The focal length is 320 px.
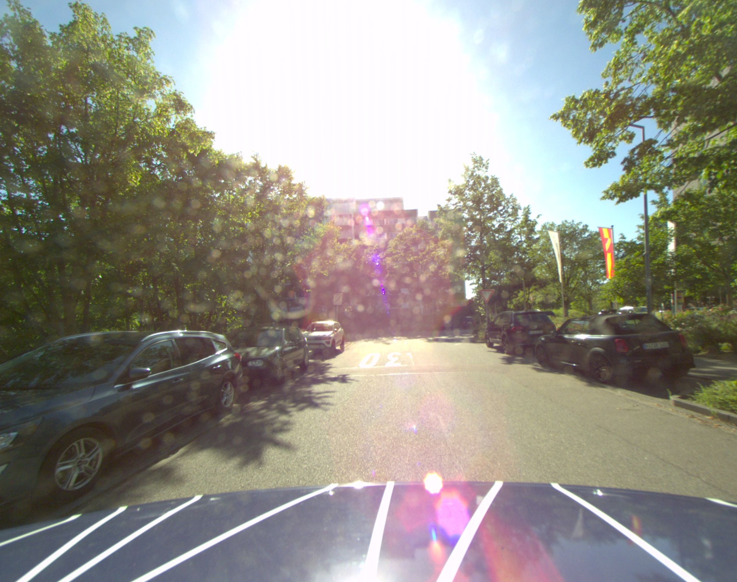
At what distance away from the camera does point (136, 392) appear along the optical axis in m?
3.72

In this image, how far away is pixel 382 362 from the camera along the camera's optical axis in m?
12.0

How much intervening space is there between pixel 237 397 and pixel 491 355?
31.9 ft

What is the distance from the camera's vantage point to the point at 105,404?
136 inches

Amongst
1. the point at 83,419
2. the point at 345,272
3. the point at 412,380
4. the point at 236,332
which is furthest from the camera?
the point at 345,272

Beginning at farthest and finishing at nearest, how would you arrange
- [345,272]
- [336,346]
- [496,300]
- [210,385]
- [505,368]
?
[496,300] → [345,272] → [336,346] → [505,368] → [210,385]

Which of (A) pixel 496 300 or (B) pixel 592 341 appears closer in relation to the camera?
(B) pixel 592 341

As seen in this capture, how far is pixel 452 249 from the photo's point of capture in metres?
17.3

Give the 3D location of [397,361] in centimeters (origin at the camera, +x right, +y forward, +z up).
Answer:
(115, 1204, -271)

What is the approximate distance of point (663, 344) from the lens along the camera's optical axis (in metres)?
5.74

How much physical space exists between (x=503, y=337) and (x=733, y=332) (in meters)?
6.22

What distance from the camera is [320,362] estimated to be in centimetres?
1263

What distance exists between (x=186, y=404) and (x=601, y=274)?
163 feet

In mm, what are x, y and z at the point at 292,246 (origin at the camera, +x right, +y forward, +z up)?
(-3855, 17096, 2209)

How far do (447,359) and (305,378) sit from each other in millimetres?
5343

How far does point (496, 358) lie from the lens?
1156 cm

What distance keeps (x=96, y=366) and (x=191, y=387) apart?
43.3 inches

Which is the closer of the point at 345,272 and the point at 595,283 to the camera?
the point at 345,272

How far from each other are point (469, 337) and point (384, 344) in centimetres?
620

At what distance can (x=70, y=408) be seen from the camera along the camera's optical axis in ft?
10.6

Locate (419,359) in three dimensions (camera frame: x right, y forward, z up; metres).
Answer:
(1.97, 11.98, -2.65)

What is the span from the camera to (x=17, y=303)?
8119 millimetres

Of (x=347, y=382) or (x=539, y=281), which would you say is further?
(x=539, y=281)
